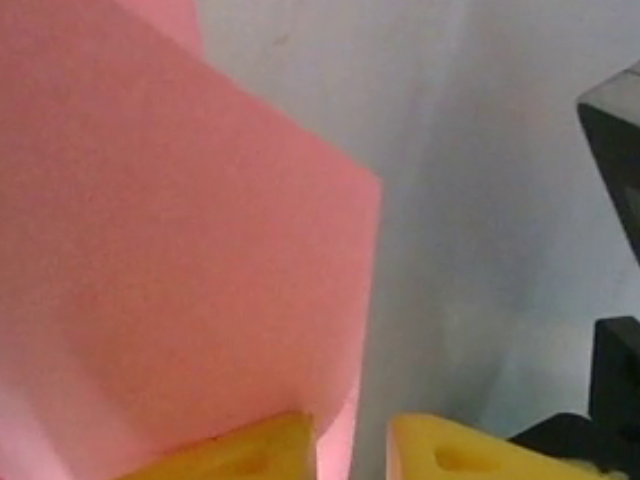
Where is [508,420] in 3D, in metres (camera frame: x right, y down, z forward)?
(0.044, 0.041, 0.209)

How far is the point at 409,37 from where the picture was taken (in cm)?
15.4

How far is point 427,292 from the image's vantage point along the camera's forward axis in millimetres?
171

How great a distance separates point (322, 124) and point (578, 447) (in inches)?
2.80

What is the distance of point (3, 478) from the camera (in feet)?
0.33

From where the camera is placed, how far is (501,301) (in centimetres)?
19.7

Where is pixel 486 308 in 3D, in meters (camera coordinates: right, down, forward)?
(0.036, 0.014, 0.192)

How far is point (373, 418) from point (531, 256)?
0.07m

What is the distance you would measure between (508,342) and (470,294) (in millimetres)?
24

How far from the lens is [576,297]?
0.23m

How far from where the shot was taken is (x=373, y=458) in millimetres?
164

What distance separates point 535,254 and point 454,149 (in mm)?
49

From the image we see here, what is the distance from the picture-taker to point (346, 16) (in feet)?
0.46

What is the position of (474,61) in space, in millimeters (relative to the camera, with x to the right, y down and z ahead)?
(31, -36, 174)

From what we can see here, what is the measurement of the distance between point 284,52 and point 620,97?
0.182ft

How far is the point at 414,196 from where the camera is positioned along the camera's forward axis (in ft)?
0.53

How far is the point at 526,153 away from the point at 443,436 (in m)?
0.12

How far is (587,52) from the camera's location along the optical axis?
0.721 ft
